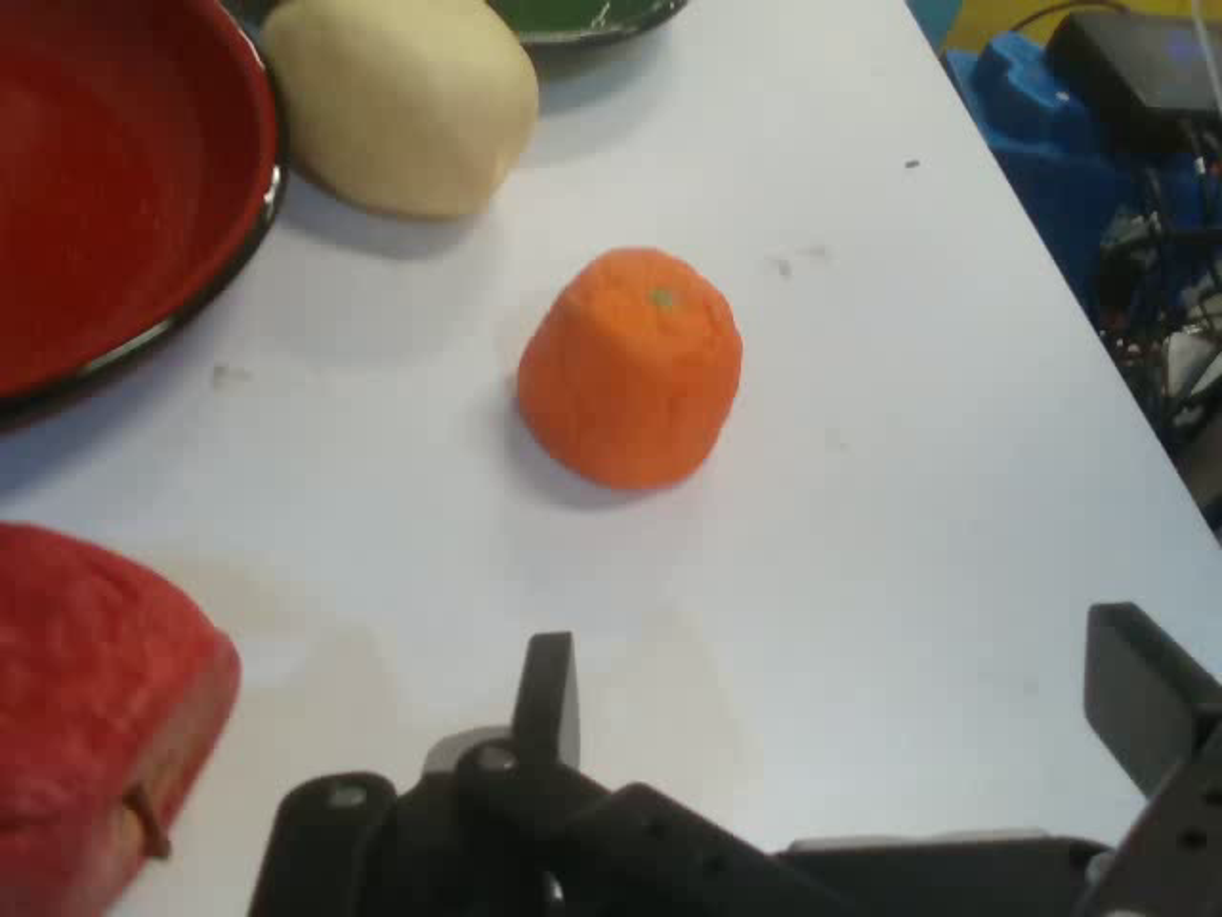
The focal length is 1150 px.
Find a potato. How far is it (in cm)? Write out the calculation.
Pixel: (401, 100)
Edge pixels: (283, 109), (537, 109)
Apparent span = 537 - 283 = 254 px
Physical span: about 7.9 cm
Distance = focal length * physical span / apparent span = 1150 * 7.9 / 254 = 35.8 cm
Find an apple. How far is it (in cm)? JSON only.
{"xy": [88, 719], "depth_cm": 20.2}
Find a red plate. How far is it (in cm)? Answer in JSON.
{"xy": [115, 190], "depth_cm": 35.5}
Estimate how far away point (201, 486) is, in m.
0.304
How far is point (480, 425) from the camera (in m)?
0.341
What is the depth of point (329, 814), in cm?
11.8
